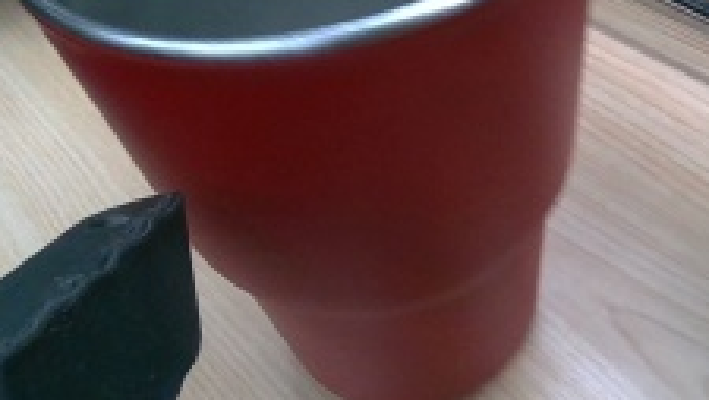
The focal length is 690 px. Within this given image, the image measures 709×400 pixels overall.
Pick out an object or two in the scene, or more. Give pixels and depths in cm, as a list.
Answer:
- cup (351,111): 8.1 cm

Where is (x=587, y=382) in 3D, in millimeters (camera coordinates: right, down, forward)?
(61, 48, 175)

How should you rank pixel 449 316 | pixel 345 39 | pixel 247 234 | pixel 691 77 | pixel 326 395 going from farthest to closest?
pixel 691 77 → pixel 326 395 → pixel 449 316 → pixel 247 234 → pixel 345 39

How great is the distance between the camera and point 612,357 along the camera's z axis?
17.7 centimetres

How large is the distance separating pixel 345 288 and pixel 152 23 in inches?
2.37

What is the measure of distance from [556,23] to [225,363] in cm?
14.6

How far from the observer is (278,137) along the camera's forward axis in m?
0.084

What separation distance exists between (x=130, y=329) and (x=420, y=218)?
4.2 centimetres

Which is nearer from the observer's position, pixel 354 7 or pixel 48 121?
pixel 354 7

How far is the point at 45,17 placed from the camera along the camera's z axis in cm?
8.4

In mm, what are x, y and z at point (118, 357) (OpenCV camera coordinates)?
(-24, 16, 76)

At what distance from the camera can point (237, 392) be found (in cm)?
19.4

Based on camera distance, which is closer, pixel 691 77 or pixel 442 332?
pixel 442 332

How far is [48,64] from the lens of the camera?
0.992ft

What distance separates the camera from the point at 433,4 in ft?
0.238

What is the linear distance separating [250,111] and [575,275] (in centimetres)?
14.0

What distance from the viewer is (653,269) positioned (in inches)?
7.48

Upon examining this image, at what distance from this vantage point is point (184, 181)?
3.79 inches
